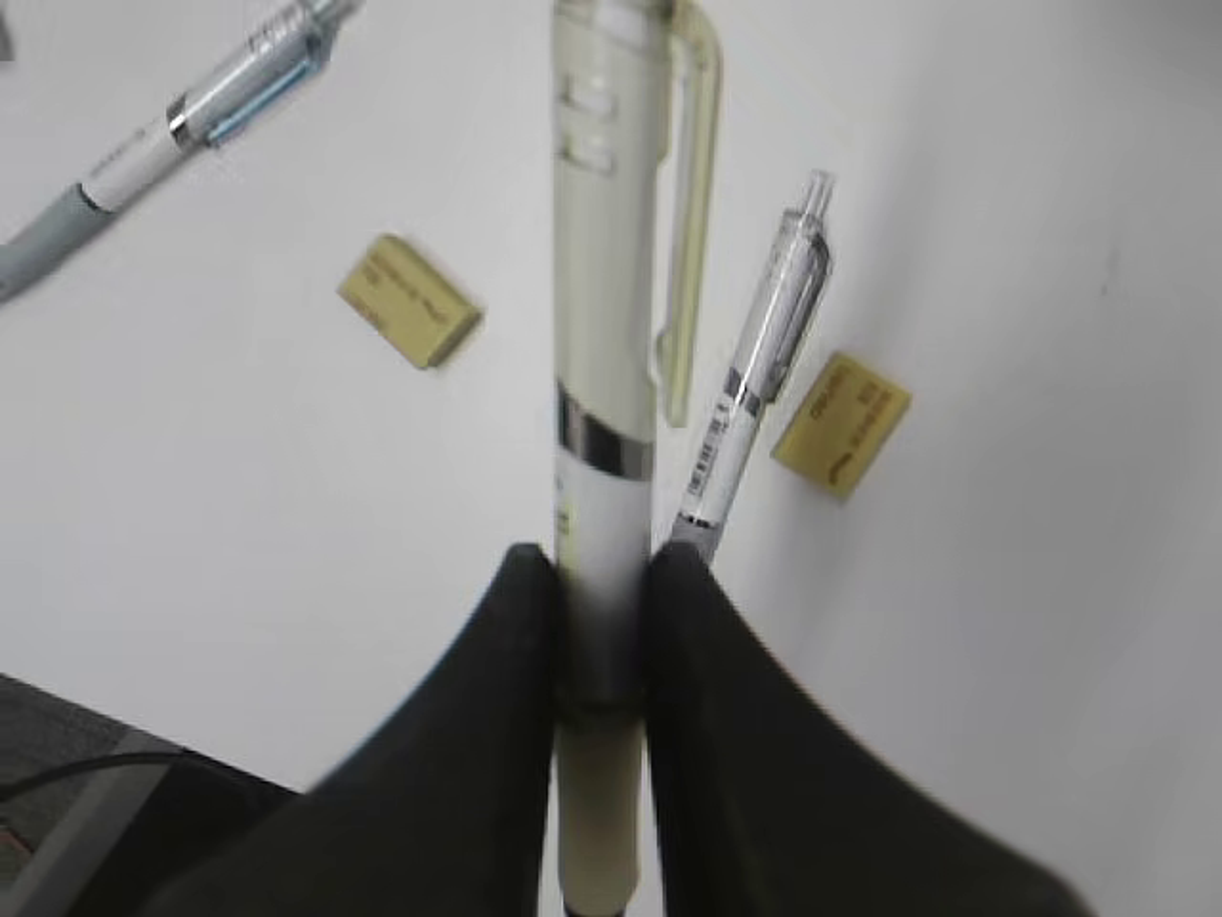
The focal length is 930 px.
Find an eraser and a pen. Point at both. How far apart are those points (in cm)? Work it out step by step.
Eraser: at (401, 295), depth ≈ 24.9 cm
Pen: at (799, 262), depth ≈ 23.4 cm
Offset across the image ≈ 10.2 cm
Depth offset = 24.9 - 23.4 = 1.5 cm
Total distance = √(offset across the image² + depth offset²) = √(10.2² + 1.5²) = 10.3 cm
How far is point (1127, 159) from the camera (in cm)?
22.7
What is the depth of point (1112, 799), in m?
0.247
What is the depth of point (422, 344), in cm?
25.0
